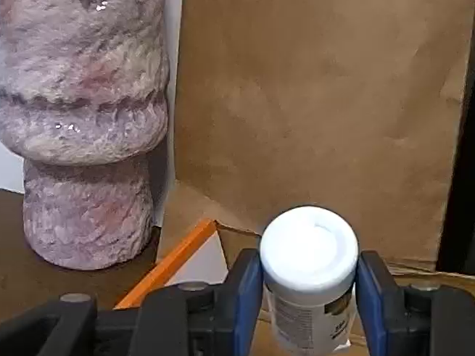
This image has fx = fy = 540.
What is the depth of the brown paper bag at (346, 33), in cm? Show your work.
True size ≈ 20.6 cm
Edges: (181, 19), (469, 45)
Size in pixels = sqrt((469 - 181)^2 + (45 - 19)^2) = 289 px
Distance = focal length * true size / size in pixels = 540 * 20.6 / 289 = 38.5 cm
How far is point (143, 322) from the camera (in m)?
0.09
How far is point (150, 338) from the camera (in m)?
0.08
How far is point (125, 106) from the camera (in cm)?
35.0
